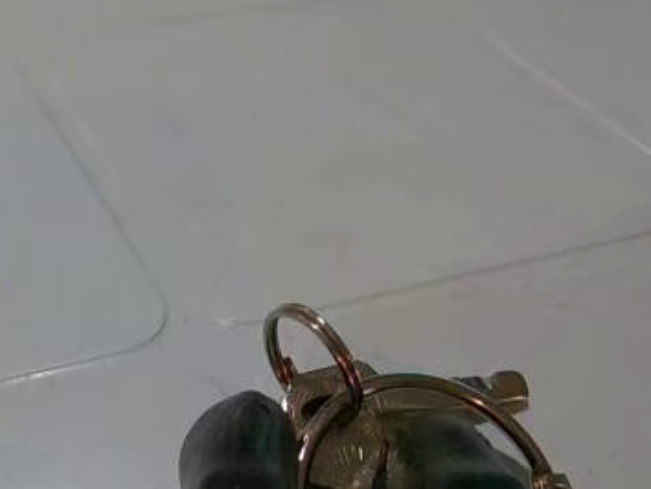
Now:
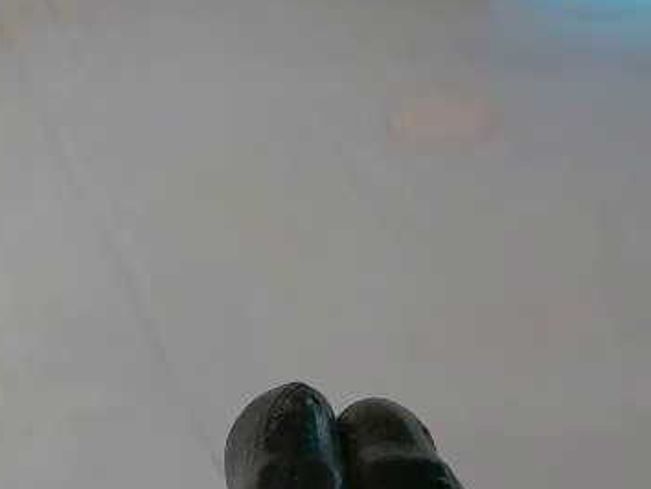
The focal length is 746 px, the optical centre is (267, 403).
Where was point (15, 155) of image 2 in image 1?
out of view
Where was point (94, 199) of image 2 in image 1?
out of view
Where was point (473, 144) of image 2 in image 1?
out of view
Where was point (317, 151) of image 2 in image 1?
out of view
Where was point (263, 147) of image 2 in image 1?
out of view
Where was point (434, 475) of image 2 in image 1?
on the gripper
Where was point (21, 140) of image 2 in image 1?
out of view
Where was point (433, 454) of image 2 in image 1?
on the gripper
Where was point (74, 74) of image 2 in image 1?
out of view
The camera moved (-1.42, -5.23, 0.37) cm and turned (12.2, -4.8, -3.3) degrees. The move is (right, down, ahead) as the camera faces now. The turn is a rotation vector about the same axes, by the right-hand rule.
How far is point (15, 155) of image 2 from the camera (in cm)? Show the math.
Same point in image 1: out of view, so can't triangulate
Estimated depth ≈ 34.5 cm
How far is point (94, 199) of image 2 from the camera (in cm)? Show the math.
Same point in image 1: out of view, so can't triangulate
Estimated depth ≈ 31.0 cm
